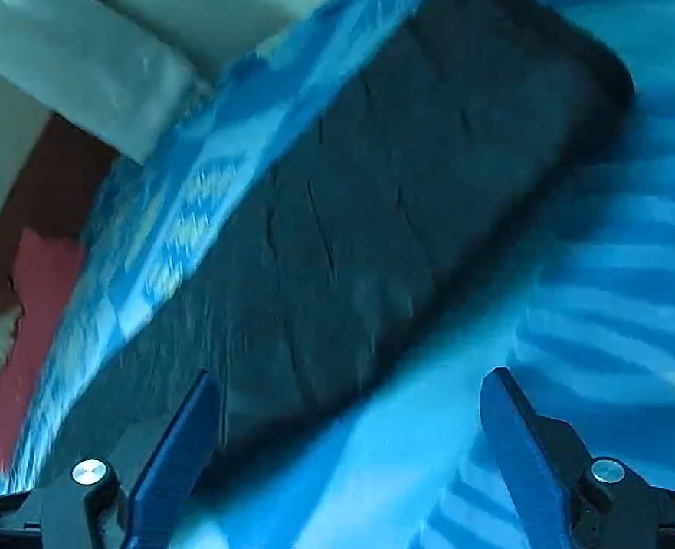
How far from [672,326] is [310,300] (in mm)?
117

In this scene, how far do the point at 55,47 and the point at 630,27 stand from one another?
556 millimetres

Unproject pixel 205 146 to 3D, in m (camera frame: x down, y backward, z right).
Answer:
(-0.140, -0.491, -0.146)

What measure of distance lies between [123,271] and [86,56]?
0.945ft

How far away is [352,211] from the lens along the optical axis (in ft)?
0.53

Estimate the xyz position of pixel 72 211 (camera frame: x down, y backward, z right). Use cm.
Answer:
(-21.9, -148.9, -95.4)

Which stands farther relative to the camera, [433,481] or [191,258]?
[191,258]

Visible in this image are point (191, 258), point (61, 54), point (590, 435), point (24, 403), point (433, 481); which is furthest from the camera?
point (24, 403)

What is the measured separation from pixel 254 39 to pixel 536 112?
0.45 meters

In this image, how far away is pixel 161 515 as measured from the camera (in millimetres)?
73

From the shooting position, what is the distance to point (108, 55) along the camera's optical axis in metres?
0.44

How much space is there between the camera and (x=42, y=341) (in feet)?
3.78

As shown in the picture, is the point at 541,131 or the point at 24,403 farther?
the point at 24,403

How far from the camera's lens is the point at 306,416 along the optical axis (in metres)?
0.15

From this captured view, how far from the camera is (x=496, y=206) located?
0.363ft

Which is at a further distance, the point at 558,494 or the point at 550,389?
the point at 550,389

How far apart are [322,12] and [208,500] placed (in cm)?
37.8

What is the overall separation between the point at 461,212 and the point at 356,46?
199mm

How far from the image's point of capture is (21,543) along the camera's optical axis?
0.06 metres

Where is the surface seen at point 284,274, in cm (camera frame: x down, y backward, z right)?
(0.0, -18.6, -2.1)

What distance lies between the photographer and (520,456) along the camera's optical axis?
0.08 meters

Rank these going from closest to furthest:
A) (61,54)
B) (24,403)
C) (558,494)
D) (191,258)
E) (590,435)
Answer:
(558,494), (590,435), (191,258), (61,54), (24,403)

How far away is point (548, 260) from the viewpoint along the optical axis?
11.3cm
